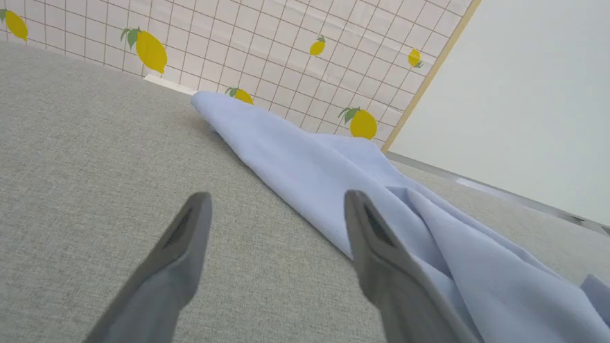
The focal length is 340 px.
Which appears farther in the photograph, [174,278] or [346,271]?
[346,271]

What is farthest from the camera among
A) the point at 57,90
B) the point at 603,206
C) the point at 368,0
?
the point at 603,206

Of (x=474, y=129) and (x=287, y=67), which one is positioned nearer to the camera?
(x=287, y=67)

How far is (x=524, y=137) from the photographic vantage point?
121.9 centimetres

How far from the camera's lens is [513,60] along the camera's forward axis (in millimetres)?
1068

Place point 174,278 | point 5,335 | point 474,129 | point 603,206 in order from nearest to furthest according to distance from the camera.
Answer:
point 174,278 → point 5,335 → point 474,129 → point 603,206

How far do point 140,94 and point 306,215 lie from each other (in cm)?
22.9

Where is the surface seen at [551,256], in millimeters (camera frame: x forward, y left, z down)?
(399, -273, 94)

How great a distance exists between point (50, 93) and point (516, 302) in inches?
16.38

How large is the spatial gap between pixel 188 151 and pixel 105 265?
13.3cm

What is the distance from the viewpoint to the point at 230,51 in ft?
2.753

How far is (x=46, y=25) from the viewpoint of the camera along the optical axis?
77.3 cm

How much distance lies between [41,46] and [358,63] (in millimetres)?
819

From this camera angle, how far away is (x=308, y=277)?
8.96 inches

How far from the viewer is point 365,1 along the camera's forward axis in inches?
31.32

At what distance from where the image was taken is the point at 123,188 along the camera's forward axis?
0.739ft

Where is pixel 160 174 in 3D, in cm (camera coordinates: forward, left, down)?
(25.0, 11.1, 0.2)

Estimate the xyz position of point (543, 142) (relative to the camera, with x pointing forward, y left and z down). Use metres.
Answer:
(1.235, -0.809, -0.100)

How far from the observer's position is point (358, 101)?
93.2 cm

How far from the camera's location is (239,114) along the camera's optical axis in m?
0.320

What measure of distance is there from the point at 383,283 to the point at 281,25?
82.4 centimetres

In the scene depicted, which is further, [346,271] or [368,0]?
[368,0]

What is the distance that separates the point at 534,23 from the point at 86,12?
3.918 ft
